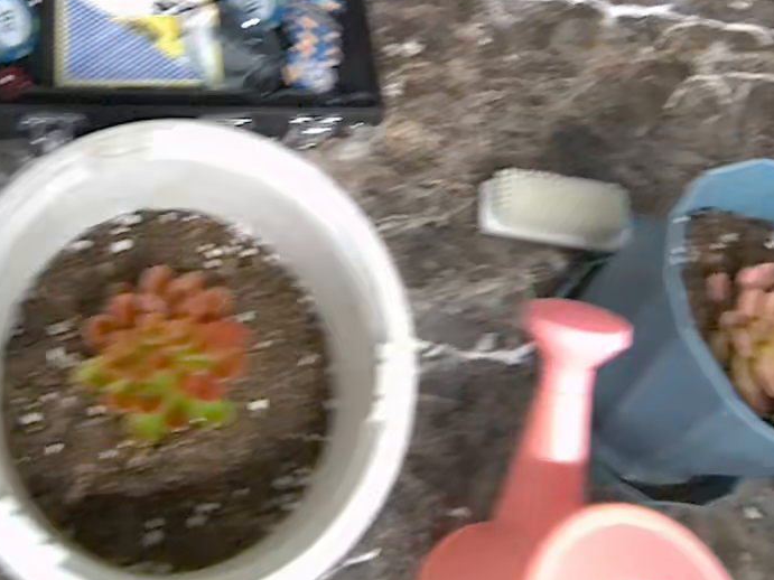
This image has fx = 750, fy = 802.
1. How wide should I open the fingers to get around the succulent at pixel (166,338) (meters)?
0.060
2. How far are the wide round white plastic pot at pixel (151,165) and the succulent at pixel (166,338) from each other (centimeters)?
6.4
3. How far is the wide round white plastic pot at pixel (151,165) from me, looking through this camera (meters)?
0.300
